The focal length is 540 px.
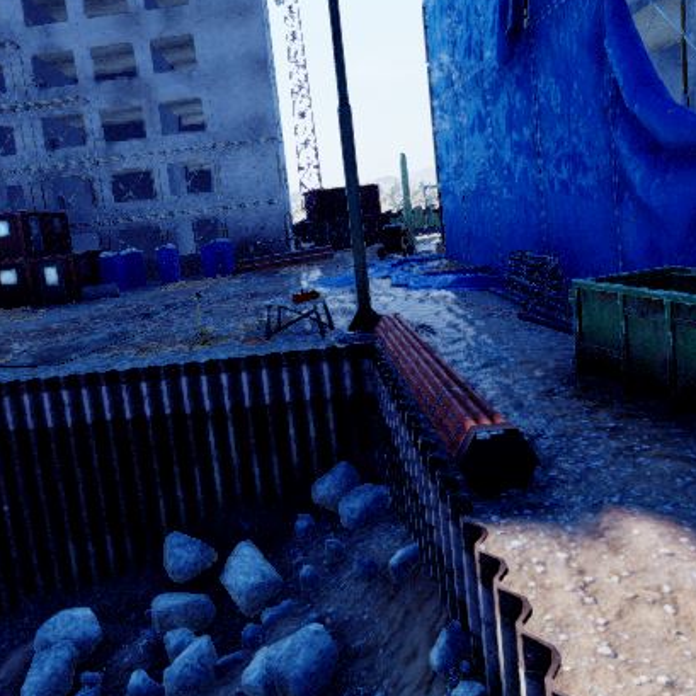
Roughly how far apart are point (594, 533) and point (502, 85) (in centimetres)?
1688

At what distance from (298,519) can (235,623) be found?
265 centimetres

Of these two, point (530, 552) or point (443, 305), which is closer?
point (530, 552)

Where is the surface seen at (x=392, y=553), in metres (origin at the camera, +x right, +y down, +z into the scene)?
(0.68, 3.54, 10.36)

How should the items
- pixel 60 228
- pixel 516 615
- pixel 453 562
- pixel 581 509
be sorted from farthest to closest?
pixel 60 228, pixel 453 562, pixel 581 509, pixel 516 615

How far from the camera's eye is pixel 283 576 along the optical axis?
1232 centimetres

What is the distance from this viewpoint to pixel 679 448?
7.20 meters

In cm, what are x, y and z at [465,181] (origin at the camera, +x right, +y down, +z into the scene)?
(506, -748, 2408)

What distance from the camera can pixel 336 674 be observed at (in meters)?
8.87

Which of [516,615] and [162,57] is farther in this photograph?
[162,57]

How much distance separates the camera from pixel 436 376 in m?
8.25

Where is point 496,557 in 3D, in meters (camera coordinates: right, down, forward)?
(1.28, 1.84, 5.43)

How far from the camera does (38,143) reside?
107 ft

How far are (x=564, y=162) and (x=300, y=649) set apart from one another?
13419mm

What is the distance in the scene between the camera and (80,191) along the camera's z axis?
129 feet

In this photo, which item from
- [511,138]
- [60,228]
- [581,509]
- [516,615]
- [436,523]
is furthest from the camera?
[60,228]

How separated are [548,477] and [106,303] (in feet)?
79.8

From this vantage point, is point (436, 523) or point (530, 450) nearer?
point (530, 450)

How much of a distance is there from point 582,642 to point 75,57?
39.5m

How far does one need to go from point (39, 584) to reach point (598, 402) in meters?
14.0

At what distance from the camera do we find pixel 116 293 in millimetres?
28313

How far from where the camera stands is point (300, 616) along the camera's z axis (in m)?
10.5

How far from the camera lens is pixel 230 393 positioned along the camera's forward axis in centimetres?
1346
